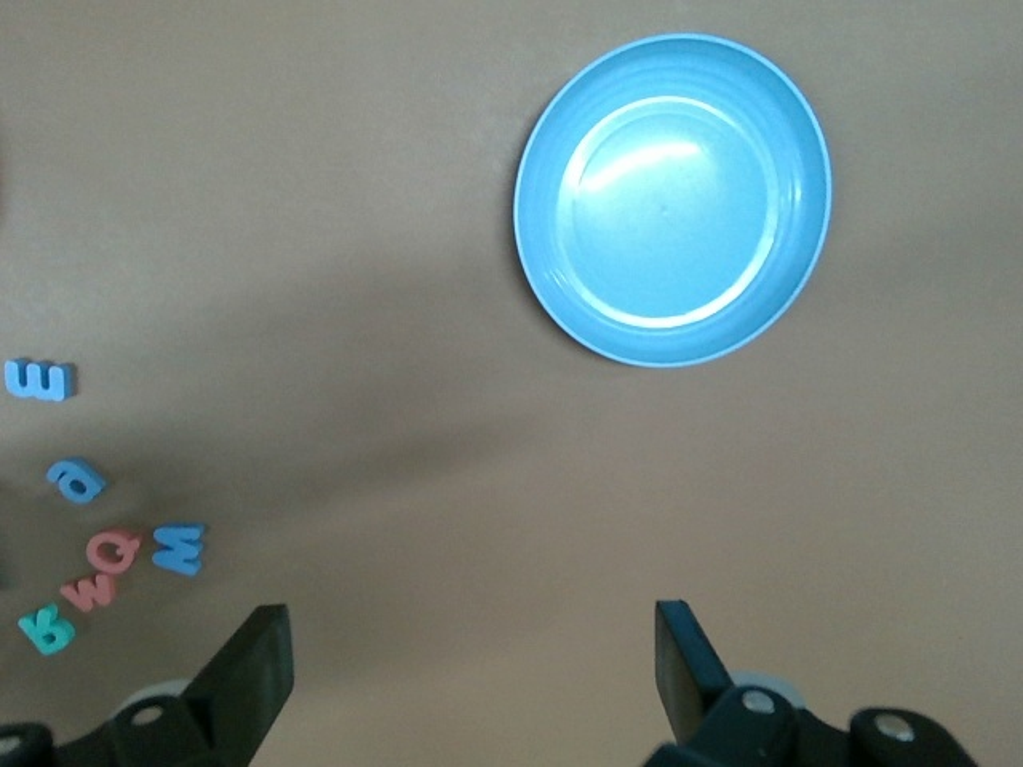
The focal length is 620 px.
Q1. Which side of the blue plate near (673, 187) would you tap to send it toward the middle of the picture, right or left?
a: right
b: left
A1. a

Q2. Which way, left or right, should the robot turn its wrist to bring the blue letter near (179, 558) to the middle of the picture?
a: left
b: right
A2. a

